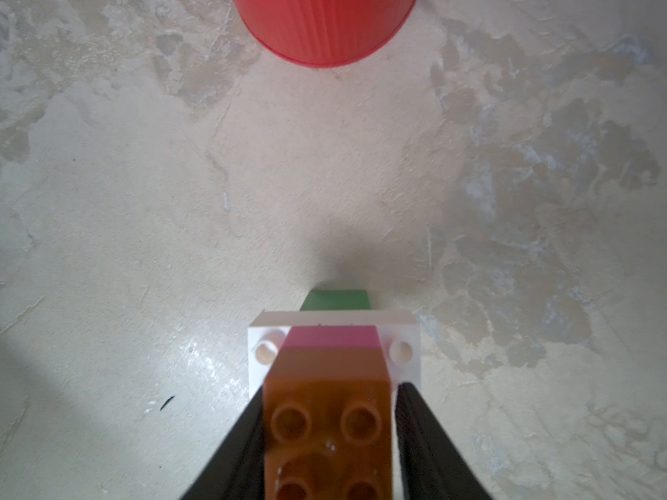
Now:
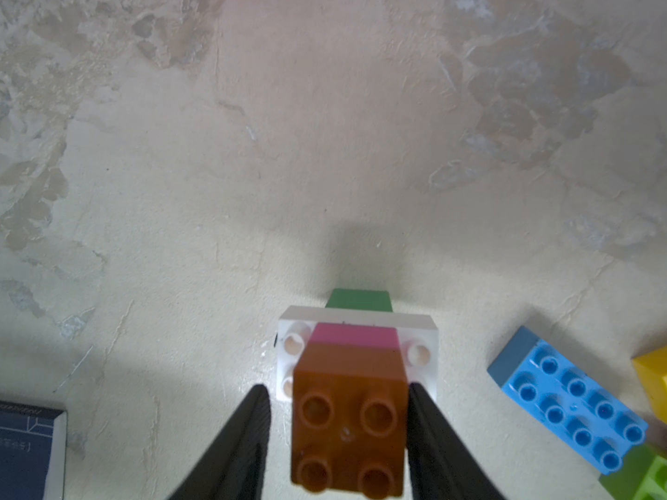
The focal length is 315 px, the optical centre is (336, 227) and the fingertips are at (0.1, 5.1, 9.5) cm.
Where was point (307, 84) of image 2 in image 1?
[298, 184]
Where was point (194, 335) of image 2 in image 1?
[89, 359]
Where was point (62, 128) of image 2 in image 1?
[47, 95]
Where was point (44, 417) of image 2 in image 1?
out of view
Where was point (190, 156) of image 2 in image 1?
[158, 191]
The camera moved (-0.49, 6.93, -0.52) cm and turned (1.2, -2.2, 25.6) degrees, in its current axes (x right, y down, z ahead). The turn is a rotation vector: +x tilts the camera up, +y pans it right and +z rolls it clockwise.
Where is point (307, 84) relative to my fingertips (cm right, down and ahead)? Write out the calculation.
Match in image 1: (298, 184)
Lens distortion: small
With the camera's turn undone = (298, 184) rotated by (-1.2, 2.2, -25.6) degrees = (297, 209)
Shift in y = 209 - 84 = 125 px
Pixels from centre = 209 - 227 = -18 px
Depth = (focal length · move down - pixels from centre · move ahead) / shift = (315 · 6.93 - (-18) · (-0.52)) / 125 = (2182.95 - 9.36) / 125 = 2173.59 / 125 = 17.4 cm
Right of the camera ≈ -1.6 cm
Down from the camera ≈ -7.4 cm
From the fingertips = (right, down, depth) - fingertips = (-1.6, -7.4, 17.4) - (0.1, 5.1, 9.5) = (-1.7, -12.5, 7.9) cm
Is that point where the fingertips would close? no
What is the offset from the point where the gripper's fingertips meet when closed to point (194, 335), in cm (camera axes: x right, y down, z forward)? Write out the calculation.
Match in image 1: (89, 359)
Lens distortion: small
With the camera's turn undone = (89, 359) rotated by (-1.2, 2.2, -25.6) degrees = (185, 454)
Shift in y = 454 - 335 = 119 px
Pixels from centre = 454 - 227 = 227 px
Depth = (focal length · move down - pixels from centre · move ahead) / shift = (315 · 6.93 - 227 · (-0.52)) / 119 = (2182.95 - (-118.04)) / 119 = 2300.99 / 119 = 19.3 cm
Right of the camera ≈ -8.8 cm
Down from the camera ≈ 6.2 cm
From the fingertips = (right, down, depth) - fingertips = (-8.8, 6.2, 19.3) - (0.1, 5.1, 9.5) = (-8.9, 1.1, 9.8) cm
Is that point where the fingertips would close? no
